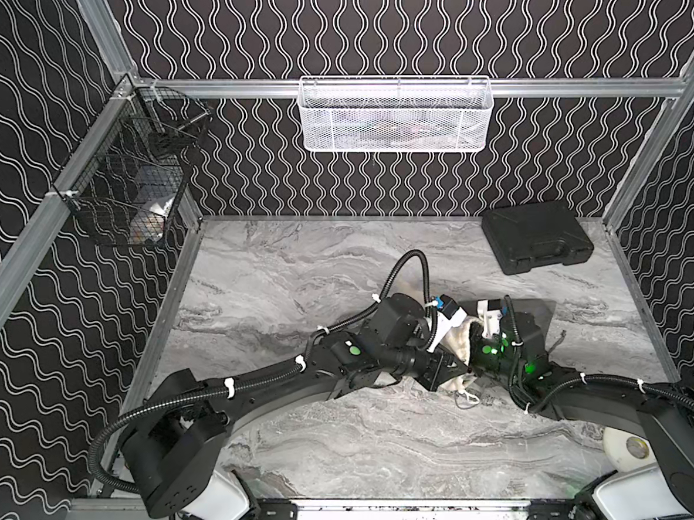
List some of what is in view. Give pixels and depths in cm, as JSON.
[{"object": "black wire basket", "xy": [148, 130], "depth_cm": 97.9}, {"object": "black plastic case", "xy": [521, 238], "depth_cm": 110.7}]
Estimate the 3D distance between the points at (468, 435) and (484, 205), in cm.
64.6
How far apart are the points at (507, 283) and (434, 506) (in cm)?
54.4
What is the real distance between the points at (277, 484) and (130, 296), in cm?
51.9
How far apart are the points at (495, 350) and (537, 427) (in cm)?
22.7
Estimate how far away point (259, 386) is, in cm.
50.0
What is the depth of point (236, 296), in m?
1.069
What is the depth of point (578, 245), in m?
1.099
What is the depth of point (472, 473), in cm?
81.9
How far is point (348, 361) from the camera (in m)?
0.597
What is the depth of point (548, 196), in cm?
120.7
